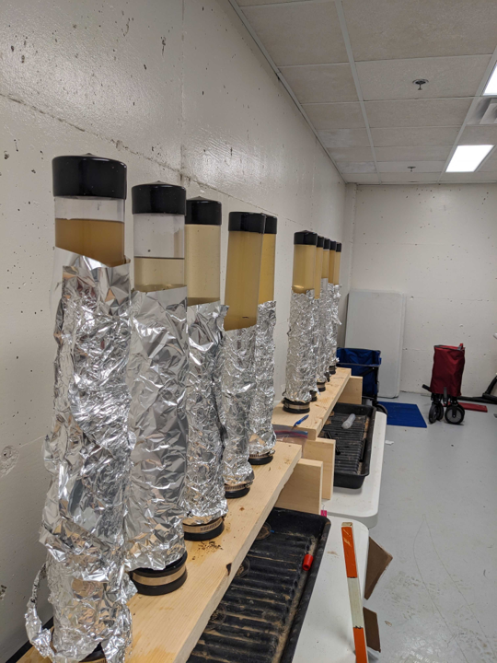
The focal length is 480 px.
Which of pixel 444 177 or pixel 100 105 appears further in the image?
pixel 444 177

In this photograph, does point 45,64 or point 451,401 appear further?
point 451,401

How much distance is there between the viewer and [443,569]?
219 cm

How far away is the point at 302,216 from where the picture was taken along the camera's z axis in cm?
281

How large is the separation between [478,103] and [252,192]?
55.0 inches

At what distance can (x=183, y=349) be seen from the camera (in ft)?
2.15

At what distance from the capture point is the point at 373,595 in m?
2.01

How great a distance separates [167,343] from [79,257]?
0.19 m

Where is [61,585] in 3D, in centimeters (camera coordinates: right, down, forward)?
(-21, 28, 53)

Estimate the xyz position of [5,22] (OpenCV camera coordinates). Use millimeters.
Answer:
(-336, -427, 668)

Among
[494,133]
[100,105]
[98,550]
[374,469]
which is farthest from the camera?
[494,133]

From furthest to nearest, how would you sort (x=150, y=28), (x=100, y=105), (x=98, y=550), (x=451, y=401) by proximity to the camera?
(x=451, y=401)
(x=150, y=28)
(x=100, y=105)
(x=98, y=550)

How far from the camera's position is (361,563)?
1.53 meters

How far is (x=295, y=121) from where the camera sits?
256 cm

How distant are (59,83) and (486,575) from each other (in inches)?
96.2

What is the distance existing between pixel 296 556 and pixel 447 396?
3.47m

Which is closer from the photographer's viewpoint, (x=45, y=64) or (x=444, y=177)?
(x=45, y=64)

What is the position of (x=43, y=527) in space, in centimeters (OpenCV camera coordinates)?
(-22, 21, 52)

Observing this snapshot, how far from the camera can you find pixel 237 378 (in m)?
0.96

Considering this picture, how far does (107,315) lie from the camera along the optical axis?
51cm

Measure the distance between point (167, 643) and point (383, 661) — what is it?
1.35 meters

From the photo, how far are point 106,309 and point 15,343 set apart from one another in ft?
1.00

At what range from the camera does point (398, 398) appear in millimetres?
5051
